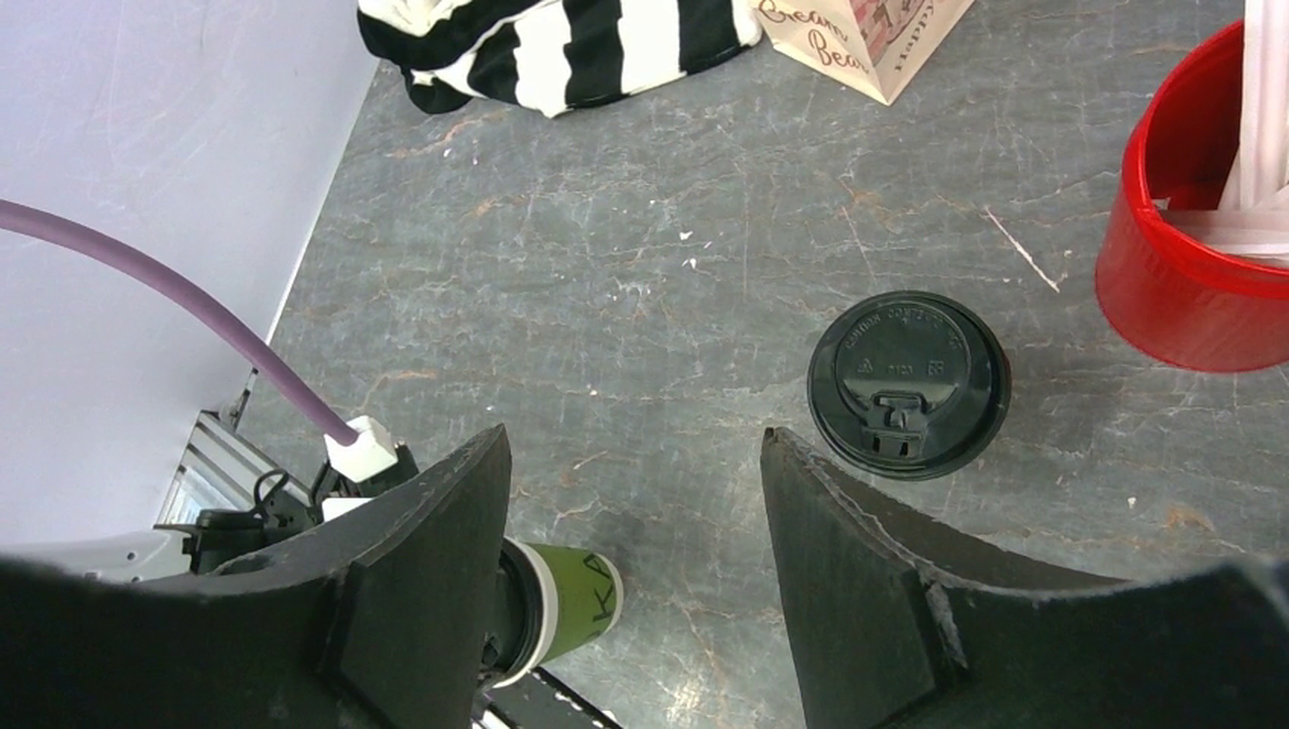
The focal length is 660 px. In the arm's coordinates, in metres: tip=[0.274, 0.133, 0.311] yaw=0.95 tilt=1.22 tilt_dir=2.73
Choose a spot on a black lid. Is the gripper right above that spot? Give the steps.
Black lid: pixel (911, 372)
Where the gripper would land: (880, 509)
Offset right in the picture: about 0.040 m
Offset up in the picture: about 0.054 m
Picture right, in the arm's axes = (cos(yaw), sin(yaw)) = (cos(0.95), sin(0.95)) = (0.582, 0.813)
Picture up, in the arm's axes = (-sin(yaw), cos(yaw)) = (-0.813, 0.582)
Move = offset right * picture right + offset up * picture up = 0.040 * (0.582, 0.813) + 0.054 * (-0.813, 0.582) = (-0.021, 0.064) m
Target = tip + move = (0.274, 0.133) + (-0.021, 0.064) = (0.253, 0.197) m
Length of the move = sqrt((-0.021)^2 + 0.064^2) = 0.067 m
Lined up (within 0.02 m)? 0.067 >= 0.02, so no
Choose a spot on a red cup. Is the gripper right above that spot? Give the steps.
Red cup: pixel (1192, 299)
Where the gripper would land: (880, 509)
Offset right in the picture: about 0.145 m
Offset up in the picture: about 0.069 m
Picture right, in the arm's axes = (cos(yaw), sin(yaw)) = (cos(0.95), sin(0.95)) = (0.582, 0.813)
Picture up, in the arm's axes = (-sin(yaw), cos(yaw)) = (-0.813, 0.582)
Move = offset right * picture right + offset up * picture up = 0.145 * (0.582, 0.813) + 0.069 * (-0.813, 0.582) = (0.028, 0.158) m
Target = tip + move = (0.274, 0.133) + (0.028, 0.158) = (0.302, 0.291) m
Length of the move = sqrt(0.028^2 + 0.158^2) = 0.160 m
Lined up (within 0.02 m)? 0.160 >= 0.02, so no
